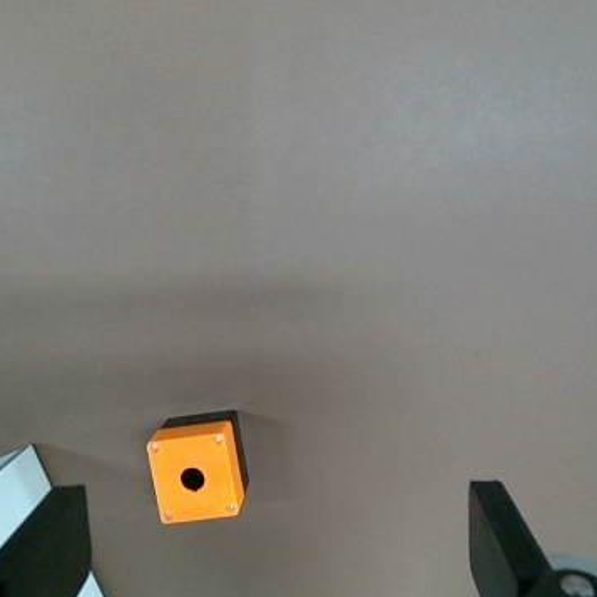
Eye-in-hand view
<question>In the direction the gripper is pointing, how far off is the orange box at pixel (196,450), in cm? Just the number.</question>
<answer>40</answer>
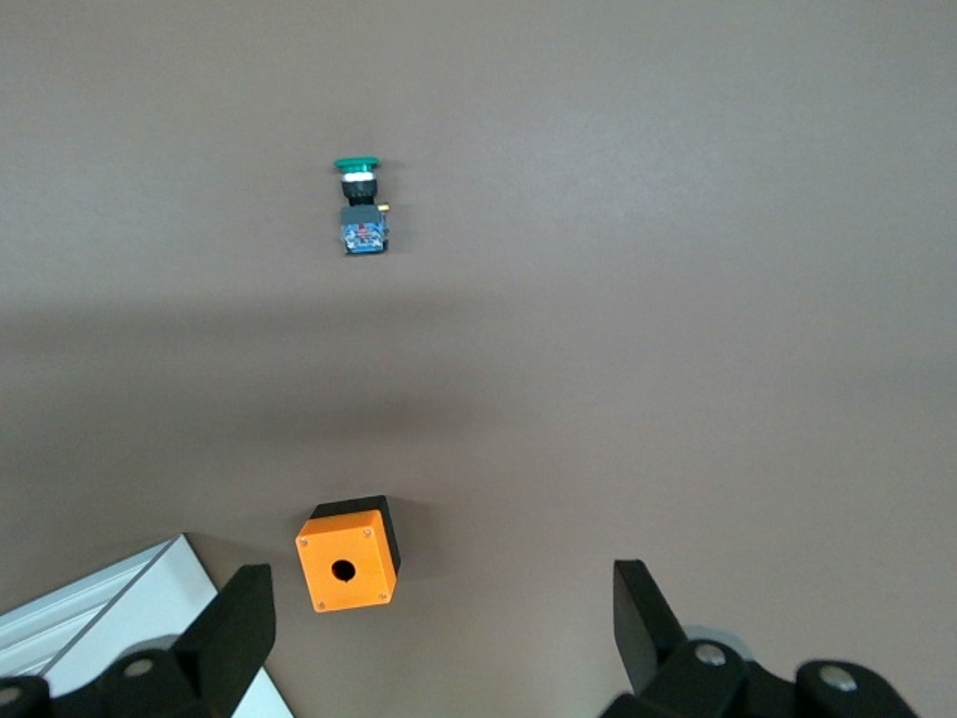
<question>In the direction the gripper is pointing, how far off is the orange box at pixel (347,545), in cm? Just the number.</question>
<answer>34</answer>
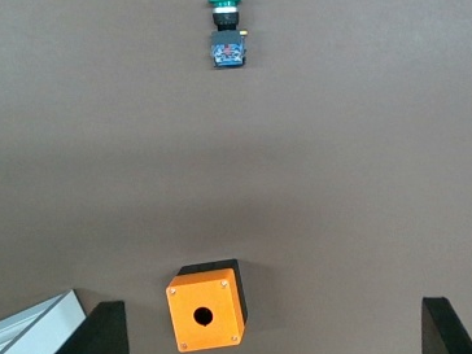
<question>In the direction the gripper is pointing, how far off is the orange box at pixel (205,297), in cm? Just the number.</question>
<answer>38</answer>
